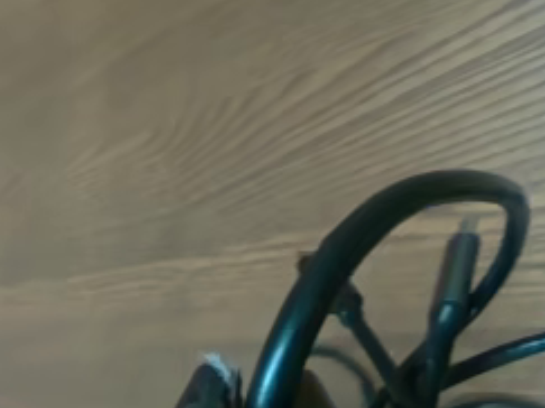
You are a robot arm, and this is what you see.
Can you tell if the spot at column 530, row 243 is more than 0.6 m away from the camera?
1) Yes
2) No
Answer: 2
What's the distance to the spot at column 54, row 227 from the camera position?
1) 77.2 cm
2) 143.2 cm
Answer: 1
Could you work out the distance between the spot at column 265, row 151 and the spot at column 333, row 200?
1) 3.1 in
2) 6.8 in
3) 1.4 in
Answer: 1
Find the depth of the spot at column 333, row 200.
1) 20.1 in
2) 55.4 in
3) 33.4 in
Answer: 1
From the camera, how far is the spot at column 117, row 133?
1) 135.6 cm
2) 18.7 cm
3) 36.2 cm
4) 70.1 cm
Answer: 4
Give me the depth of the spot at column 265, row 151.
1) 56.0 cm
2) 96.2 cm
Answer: 1
